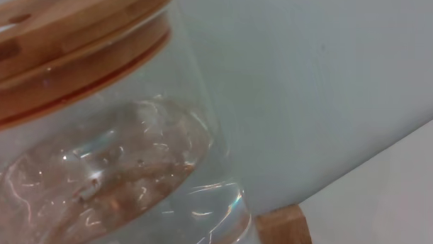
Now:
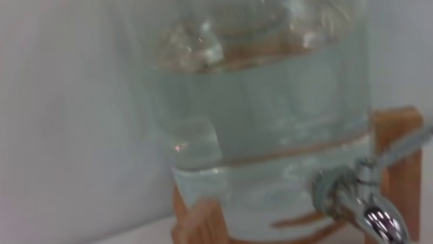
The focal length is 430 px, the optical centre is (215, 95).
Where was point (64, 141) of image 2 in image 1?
out of view
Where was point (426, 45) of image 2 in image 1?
[310, 108]
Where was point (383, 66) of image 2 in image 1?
[273, 136]
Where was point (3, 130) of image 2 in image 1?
out of view
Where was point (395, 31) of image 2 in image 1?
[277, 101]
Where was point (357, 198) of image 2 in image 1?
out of view
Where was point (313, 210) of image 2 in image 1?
out of view
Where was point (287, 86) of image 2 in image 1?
[141, 243]
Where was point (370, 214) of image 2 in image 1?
out of view
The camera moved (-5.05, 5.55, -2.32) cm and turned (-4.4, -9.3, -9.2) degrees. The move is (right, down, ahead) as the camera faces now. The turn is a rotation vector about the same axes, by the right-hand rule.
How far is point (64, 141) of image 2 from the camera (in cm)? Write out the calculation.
Same point in image 1: out of view, so can't triangulate
Estimated depth ~ 41.8 cm
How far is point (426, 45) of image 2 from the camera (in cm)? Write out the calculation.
Same point in image 1: (310, 108)
Lens distortion: small
With the camera's turn undone = (310, 108) rotated by (4.4, 9.3, 9.2) degrees = (385, 96)
Disparity in y = 96 - 45 = 51 px
Pixels from centre = 96 - 95 = 1 px
Depth = (focal length * move down - pixels from centre * move ahead) / disparity = (430 * 5.55 - 1 * (-2.32)) / 51 = (2386.5 - (-2.32)) / 51 = 2388.82 / 51 = 46.8 cm
